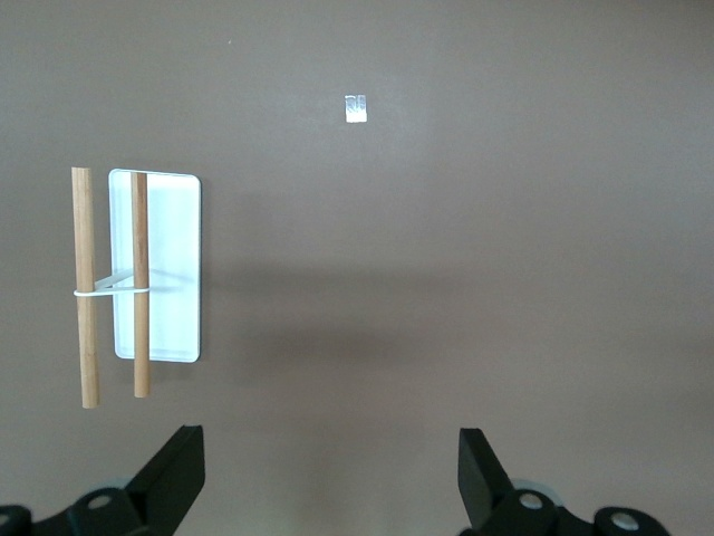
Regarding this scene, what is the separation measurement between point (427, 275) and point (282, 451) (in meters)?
0.32

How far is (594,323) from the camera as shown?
0.58 meters

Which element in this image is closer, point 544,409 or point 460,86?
point 460,86

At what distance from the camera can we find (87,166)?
1.680 ft

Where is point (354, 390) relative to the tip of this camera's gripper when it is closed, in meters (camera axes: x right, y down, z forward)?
(0.002, 0.096, 0.420)

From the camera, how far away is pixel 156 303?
1.793 ft

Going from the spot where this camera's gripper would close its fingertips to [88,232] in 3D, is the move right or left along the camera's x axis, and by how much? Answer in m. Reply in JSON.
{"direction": "left", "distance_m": 0.244}

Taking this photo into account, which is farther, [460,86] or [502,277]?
[502,277]

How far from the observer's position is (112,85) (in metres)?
0.49

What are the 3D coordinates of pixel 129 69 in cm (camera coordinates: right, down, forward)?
(-26.5, -23.3, 49.2)

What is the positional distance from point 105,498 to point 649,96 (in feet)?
2.12

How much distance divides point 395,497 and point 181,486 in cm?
56.5

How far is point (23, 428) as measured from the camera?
0.58 meters

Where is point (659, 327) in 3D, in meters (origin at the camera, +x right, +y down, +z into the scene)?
(0.408, 0.075, 0.583)

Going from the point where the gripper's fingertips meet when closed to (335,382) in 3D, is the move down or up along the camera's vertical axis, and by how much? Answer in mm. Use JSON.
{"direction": "down", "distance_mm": 85}

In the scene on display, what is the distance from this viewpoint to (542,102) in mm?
517

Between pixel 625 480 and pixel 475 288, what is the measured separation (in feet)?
1.25

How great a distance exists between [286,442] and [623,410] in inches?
18.77

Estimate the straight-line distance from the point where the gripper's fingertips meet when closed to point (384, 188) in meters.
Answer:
0.40

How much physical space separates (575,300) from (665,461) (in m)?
0.29

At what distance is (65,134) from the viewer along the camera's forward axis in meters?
0.50

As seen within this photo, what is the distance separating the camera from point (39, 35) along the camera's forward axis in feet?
1.58

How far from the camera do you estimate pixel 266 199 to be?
52.8cm

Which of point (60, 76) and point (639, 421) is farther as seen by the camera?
point (639, 421)

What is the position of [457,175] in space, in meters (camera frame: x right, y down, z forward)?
(0.120, -0.119, 0.531)
